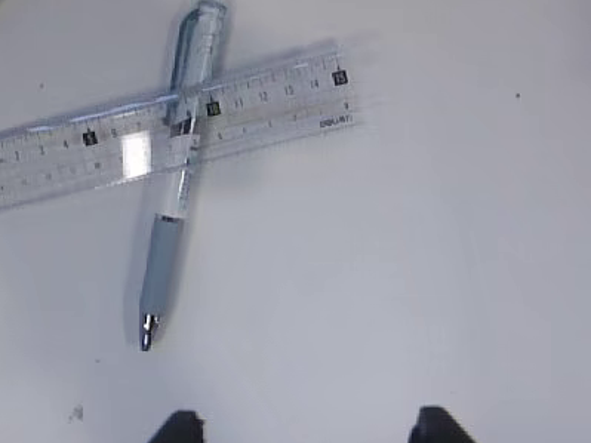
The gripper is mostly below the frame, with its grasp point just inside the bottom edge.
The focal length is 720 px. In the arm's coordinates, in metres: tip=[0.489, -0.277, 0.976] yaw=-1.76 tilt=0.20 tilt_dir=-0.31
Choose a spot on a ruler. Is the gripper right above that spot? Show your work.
Ruler: at (296, 97)
Where the gripper would land: (284, 236)
Error right in the image ≈ 0.005 m
Error up in the image ≈ 0.056 m
Image right, in the arm's axes = (cos(yaw), sin(yaw)) = (cos(-1.76), sin(-1.76)) = (-0.188, -0.982)
Image up, in the arm's axes = (-sin(yaw), cos(yaw)) = (0.982, -0.188)
Move = error right × image right + error up × image up = 0.005 × (-0.188, -0.982) + 0.056 × (0.982, -0.188) = (0.054, -0.015) m
Target = tip + move = (0.489, -0.277) + (0.054, -0.015) = (0.543, -0.292) m
Length of the move = √(0.054² + (-0.015)²) = 0.056 m
Lined up (within 0.02 m)? 0.056 ≥ 0.02, so no
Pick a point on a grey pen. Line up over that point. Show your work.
Grey pen: at (205, 24)
Where the gripper would land: (284, 236)
Error right in the image ≈ -0.030 m
Error up in the image ≈ 0.083 m
Image right, in the arm's axes = (cos(yaw), sin(yaw)) = (cos(-1.76), sin(-1.76)) = (-0.188, -0.982)
Image up, in the arm's axes = (-sin(yaw), cos(yaw)) = (0.982, -0.188)
Move = error right × image right + error up × image up = -0.030 × (-0.188, -0.982) + 0.083 × (0.982, -0.188) = (0.087, 0.014) m
Target = tip + move = (0.489, -0.277) + (0.087, 0.014) = (0.576, -0.263) m
Length of the move = √(0.087² + 0.014²) = 0.088 m
Lined up to begin with (within 0.02 m)? 0.088 ≥ 0.02, so no
